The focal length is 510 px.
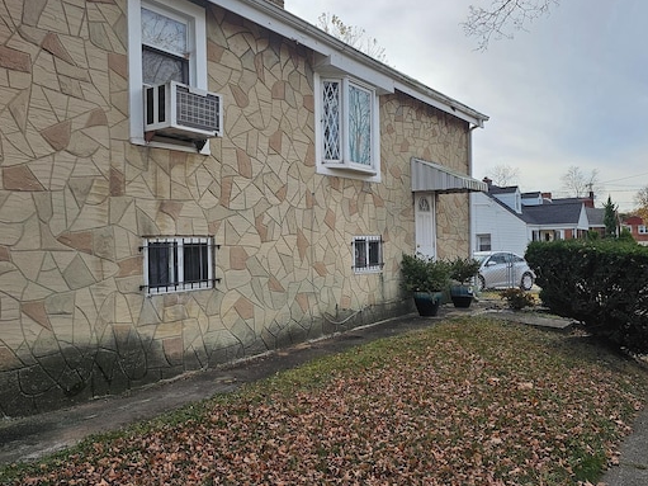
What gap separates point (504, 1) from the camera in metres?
6.40

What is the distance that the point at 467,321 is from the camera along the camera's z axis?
946 cm

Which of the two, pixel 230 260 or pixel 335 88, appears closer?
pixel 230 260

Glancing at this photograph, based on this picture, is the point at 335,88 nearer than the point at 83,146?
No

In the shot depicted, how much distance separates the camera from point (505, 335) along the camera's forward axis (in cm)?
821

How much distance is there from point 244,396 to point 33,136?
3.30 metres

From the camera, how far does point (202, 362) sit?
6501 millimetres

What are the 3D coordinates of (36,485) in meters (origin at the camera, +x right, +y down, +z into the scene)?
(-1.84, 1.55, 3.23)

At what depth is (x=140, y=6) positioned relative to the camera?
586 centimetres

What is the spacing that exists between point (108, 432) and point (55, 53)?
3702 millimetres

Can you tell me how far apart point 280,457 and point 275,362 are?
3199 millimetres

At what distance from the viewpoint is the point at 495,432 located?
14.5ft

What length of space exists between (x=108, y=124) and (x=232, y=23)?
2552 mm

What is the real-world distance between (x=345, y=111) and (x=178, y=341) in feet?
16.5

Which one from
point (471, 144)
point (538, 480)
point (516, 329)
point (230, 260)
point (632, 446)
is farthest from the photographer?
point (471, 144)

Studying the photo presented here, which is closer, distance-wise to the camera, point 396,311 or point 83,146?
point 83,146

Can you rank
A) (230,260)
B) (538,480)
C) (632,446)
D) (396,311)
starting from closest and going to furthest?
(538,480) < (632,446) < (230,260) < (396,311)

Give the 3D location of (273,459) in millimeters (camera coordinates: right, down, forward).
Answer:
(-370, 1574, 3705)

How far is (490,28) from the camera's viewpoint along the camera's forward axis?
6.66 metres

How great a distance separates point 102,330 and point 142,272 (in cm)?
78

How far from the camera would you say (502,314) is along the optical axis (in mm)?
10731

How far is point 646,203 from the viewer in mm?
46776

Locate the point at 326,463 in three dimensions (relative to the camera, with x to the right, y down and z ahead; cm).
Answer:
(2, 159, 369)
